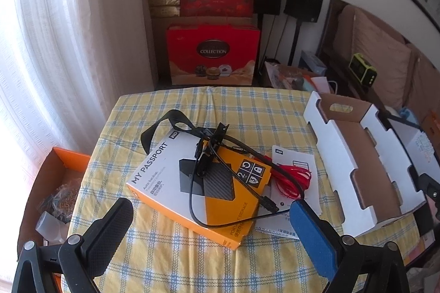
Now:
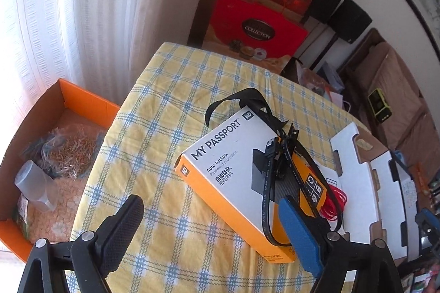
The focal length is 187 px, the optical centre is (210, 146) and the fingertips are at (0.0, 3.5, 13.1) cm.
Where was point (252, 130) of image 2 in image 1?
[179, 145]
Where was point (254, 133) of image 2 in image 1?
[181, 147]
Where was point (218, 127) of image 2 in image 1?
[150, 154]
